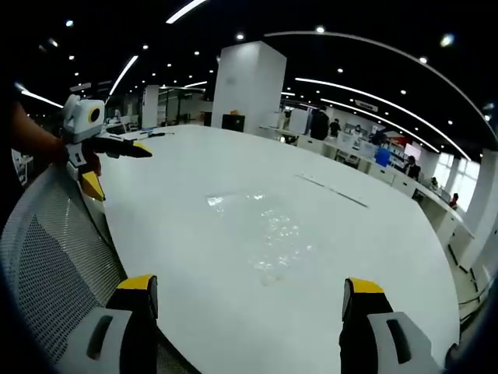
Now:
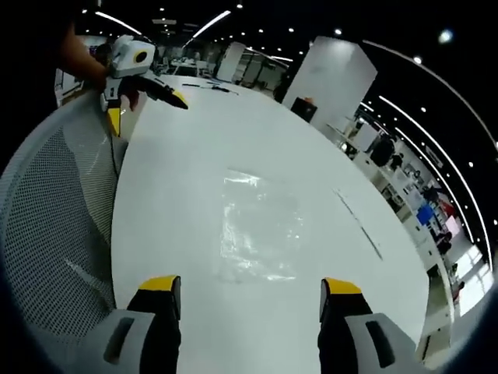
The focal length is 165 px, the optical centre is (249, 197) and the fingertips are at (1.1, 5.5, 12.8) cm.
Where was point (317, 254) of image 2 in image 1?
[318, 230]
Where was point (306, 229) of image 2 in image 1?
[298, 216]
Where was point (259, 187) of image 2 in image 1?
[240, 201]
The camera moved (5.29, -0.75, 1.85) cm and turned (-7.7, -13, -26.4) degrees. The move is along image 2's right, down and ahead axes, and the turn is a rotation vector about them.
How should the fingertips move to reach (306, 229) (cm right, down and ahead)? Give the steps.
In image 1: (298, 216)
Lens distortion: too large to triangulate
Depth ≈ 31.7 cm
Right of the camera ≈ 11.7 cm
Down from the camera ≈ 6.4 cm
From the fingertips = (right, down, depth) - fingertips = (11.7, 6.4, 31.7) - (1.1, 5.5, 12.8) = (10.6, 0.9, 18.9) cm
Between the fingers? no
